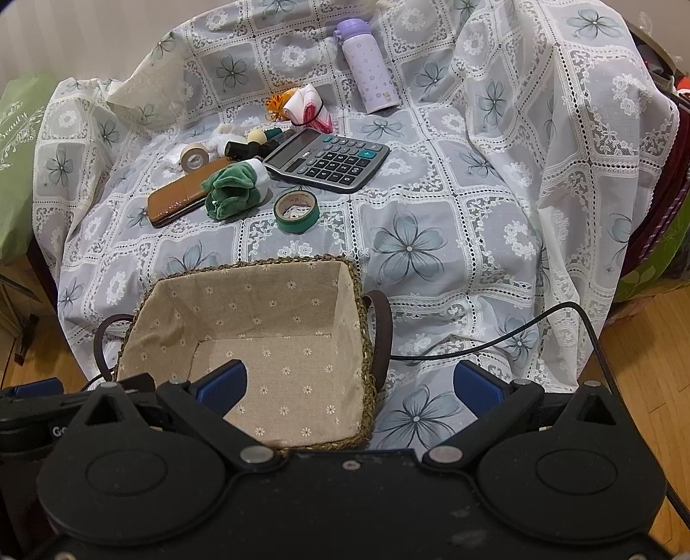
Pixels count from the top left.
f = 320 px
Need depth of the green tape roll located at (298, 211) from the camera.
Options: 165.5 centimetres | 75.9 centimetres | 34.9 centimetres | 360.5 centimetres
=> 34.9 centimetres
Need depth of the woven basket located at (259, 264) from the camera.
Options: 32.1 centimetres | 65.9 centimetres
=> 32.1 centimetres
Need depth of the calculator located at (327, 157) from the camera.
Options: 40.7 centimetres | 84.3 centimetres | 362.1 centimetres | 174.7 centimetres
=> 40.7 centimetres
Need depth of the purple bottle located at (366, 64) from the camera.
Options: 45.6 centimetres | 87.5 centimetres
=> 45.6 centimetres
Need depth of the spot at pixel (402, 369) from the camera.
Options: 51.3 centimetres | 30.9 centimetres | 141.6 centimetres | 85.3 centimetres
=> 30.9 centimetres
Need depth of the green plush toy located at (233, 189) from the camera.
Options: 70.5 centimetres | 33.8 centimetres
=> 33.8 centimetres
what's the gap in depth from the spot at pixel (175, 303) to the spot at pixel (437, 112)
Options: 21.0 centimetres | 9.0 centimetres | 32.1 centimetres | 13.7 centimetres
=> 13.7 centimetres
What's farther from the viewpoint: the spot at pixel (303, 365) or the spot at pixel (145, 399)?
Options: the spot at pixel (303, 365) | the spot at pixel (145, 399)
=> the spot at pixel (303, 365)
